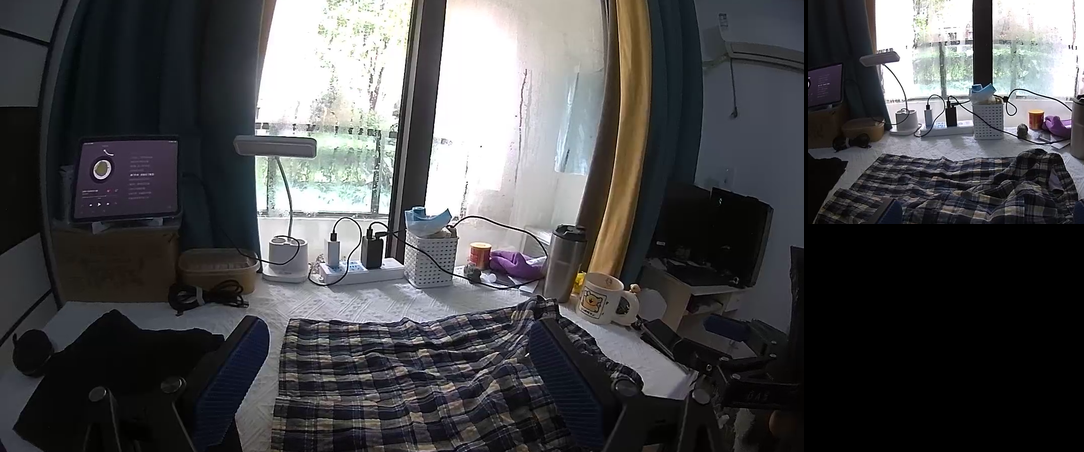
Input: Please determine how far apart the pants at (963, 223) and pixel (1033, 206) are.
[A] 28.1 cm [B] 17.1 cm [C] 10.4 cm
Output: C
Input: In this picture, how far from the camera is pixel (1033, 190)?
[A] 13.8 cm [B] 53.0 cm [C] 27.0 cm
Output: C
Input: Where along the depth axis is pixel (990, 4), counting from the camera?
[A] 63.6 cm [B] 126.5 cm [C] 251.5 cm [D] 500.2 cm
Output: A
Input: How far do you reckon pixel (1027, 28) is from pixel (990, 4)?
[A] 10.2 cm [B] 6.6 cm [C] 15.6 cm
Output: C
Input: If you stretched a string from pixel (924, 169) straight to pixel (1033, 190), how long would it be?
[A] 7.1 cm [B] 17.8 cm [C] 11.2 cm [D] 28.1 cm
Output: D
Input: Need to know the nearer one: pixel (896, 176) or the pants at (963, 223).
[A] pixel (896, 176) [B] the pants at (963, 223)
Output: B
